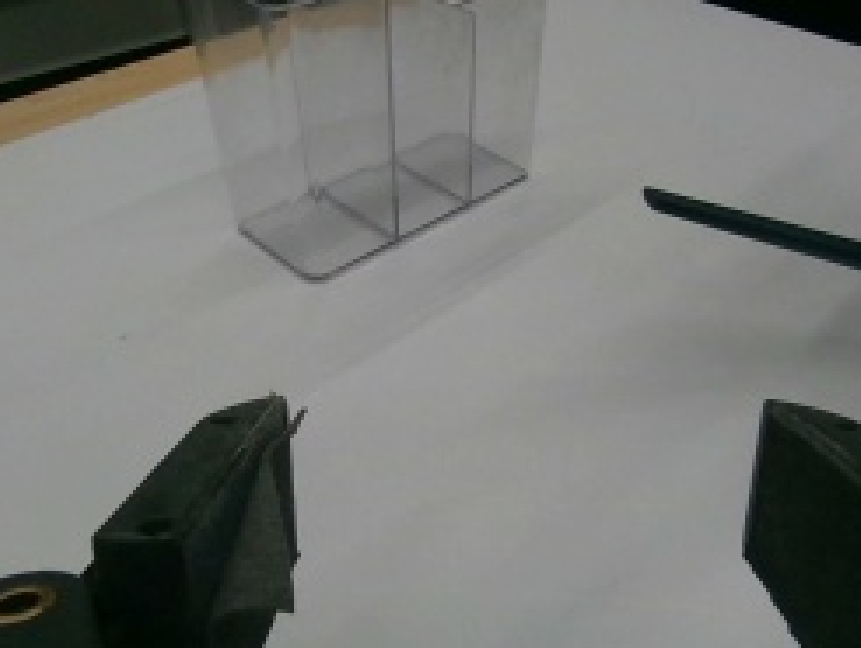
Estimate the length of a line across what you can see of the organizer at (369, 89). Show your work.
True span ≈ 13.3 cm
Opposite edges: (218, 136), (530, 136)
Span in the image = 530 - 218 = 312 px
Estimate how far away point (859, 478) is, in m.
0.08
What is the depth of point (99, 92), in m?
0.46
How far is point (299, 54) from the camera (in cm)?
23.4
